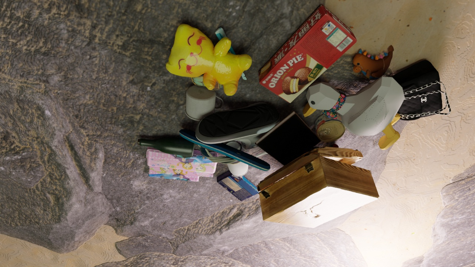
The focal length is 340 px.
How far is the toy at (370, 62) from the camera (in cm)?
88.6
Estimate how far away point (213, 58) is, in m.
0.793
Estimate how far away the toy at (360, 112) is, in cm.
91.6
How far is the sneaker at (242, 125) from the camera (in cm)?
98.0
